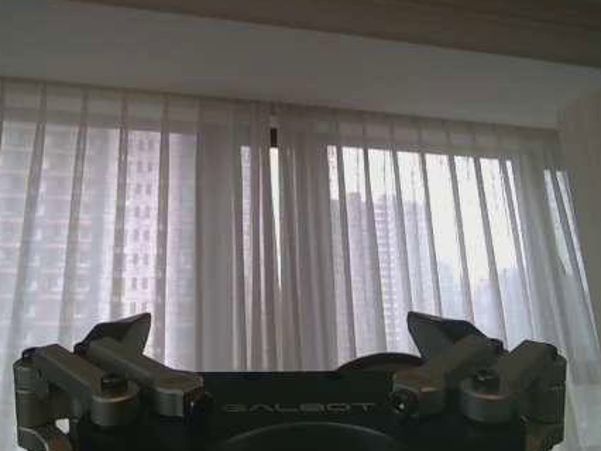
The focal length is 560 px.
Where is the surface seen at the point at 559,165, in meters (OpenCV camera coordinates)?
(1.525, -0.360, 3.410)

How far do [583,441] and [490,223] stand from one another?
1.22 meters

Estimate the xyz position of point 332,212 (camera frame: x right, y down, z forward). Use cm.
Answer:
(16.0, -7.3, 290.9)

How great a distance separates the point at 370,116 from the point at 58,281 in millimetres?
1837

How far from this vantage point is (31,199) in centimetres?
240.7

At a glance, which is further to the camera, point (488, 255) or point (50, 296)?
point (488, 255)

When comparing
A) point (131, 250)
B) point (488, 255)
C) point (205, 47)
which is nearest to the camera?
point (205, 47)

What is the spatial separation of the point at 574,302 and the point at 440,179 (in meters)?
1.02

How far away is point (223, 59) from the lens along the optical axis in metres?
2.28

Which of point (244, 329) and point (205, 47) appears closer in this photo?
point (205, 47)

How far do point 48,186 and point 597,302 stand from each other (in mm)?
2528

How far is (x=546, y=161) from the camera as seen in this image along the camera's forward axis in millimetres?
3433

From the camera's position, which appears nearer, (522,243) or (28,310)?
(28,310)

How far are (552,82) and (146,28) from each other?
1790 mm

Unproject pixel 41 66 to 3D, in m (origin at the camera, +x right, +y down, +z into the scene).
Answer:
(-1.126, -0.691, 2.298)

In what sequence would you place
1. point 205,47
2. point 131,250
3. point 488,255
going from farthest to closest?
point 488,255 > point 131,250 > point 205,47

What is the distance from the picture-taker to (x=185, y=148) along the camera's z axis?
2.70 meters

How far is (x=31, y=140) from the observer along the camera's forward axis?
2461mm

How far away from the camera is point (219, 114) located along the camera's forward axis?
2.80m

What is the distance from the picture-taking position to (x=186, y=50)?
2177mm

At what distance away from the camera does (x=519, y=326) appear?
3.09 m

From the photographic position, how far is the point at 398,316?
280.6cm

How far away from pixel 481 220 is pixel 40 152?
7.646 ft
